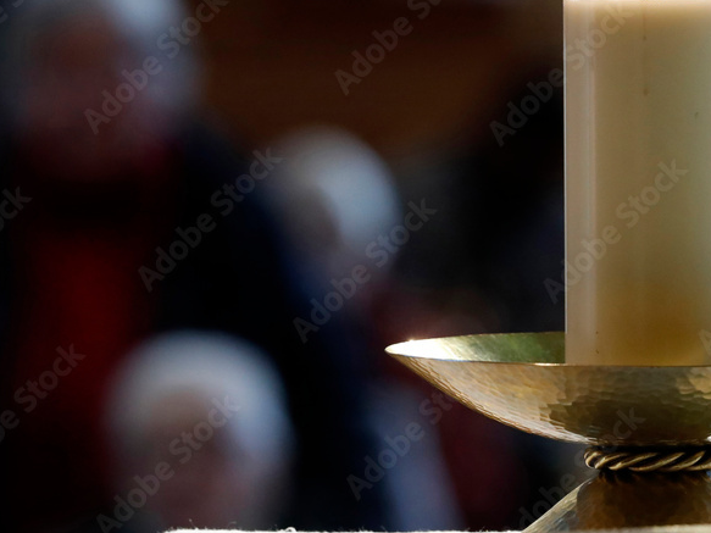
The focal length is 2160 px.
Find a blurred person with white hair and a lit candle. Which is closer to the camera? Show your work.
Blurred person with white hair: pixel (201, 433), depth ≈ 246.5 cm
Lit candle: pixel (651, 173), depth ≈ 104.8 cm
Compare the depths: 104.8 < 246.5
Closer: lit candle
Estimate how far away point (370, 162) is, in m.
3.015
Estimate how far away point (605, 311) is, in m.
1.052
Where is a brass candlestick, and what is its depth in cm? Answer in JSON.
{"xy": [654, 414], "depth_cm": 98.0}
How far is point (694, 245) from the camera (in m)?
1.047
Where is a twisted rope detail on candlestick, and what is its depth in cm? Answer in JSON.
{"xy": [656, 459], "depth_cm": 101.6}
